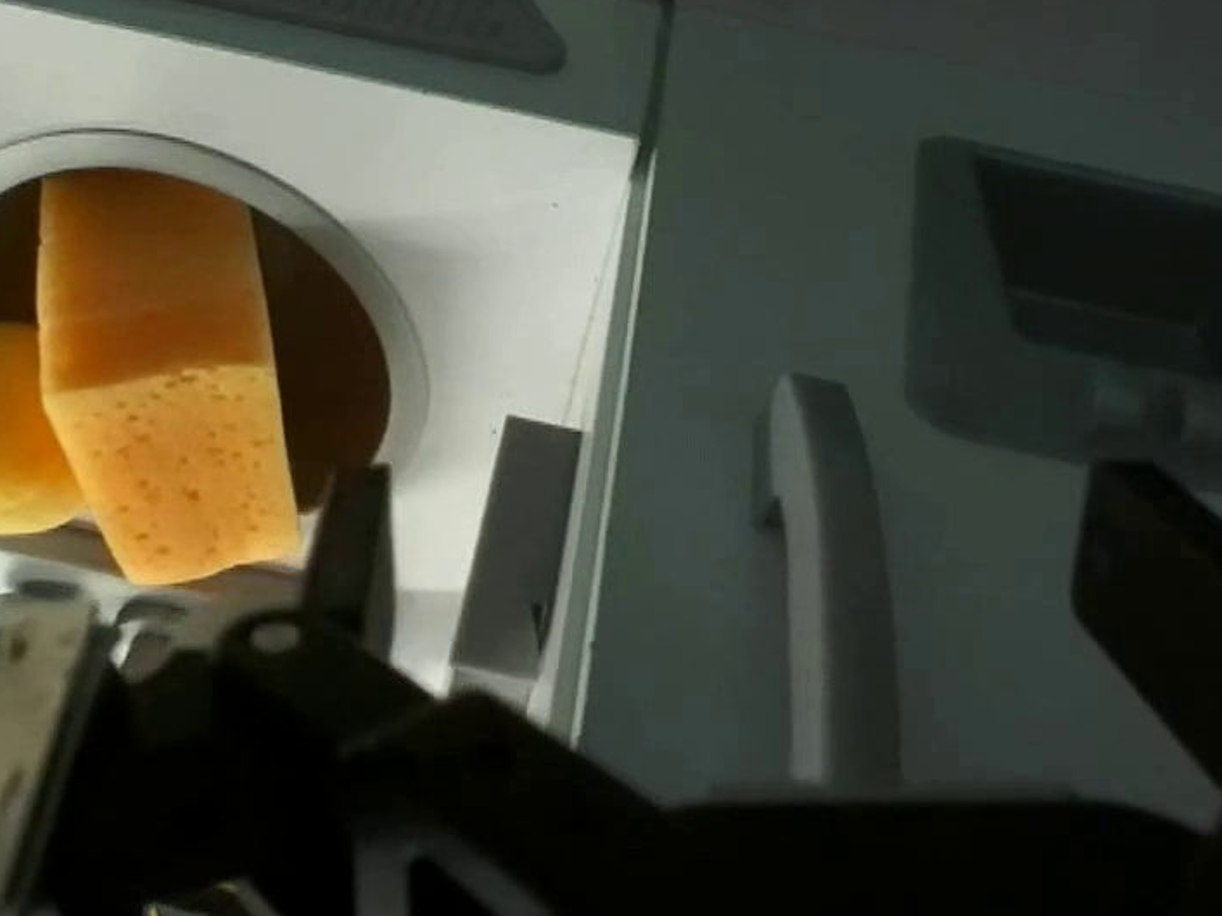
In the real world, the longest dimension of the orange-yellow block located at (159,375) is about 12cm.
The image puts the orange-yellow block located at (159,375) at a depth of 32cm.
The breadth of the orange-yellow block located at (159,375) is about 6cm.
